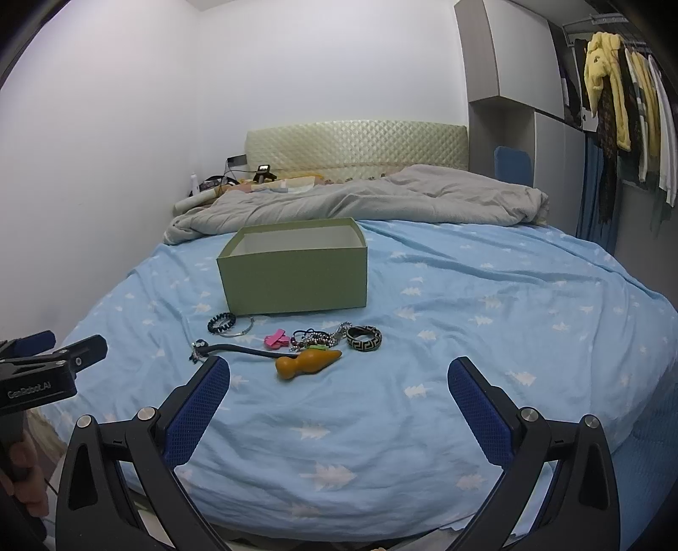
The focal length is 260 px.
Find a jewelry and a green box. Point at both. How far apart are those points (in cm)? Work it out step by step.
Jewelry: pixel (363, 345), depth ≈ 33.6 cm
Green box: pixel (309, 265), depth ≈ 39.2 cm
Difference across the image ≈ 13.3 cm
Depth difference = 39.2 − 33.6 = 5.6 cm
Straight-line distance = √(difference across the image² + depth difference²) = √(13.3² + 5.6²) = 14.4 cm
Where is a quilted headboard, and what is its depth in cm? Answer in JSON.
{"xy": [340, 150], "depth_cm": 173.7}
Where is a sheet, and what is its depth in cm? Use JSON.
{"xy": [413, 184], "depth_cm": 122.3}
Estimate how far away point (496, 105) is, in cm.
136.9
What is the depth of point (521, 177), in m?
1.387
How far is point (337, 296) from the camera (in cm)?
41.9
